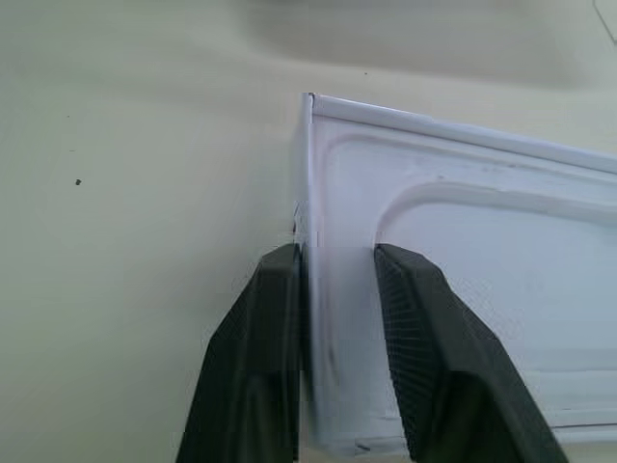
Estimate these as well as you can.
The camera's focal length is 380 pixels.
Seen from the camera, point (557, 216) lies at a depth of 128 mm.
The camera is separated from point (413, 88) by 153 mm.
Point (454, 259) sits 111 mm from the camera.
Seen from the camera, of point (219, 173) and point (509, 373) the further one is point (219, 173).
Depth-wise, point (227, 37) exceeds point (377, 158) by 34 mm.
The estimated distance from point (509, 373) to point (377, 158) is 69 mm.
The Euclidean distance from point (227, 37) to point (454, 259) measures 117 mm.
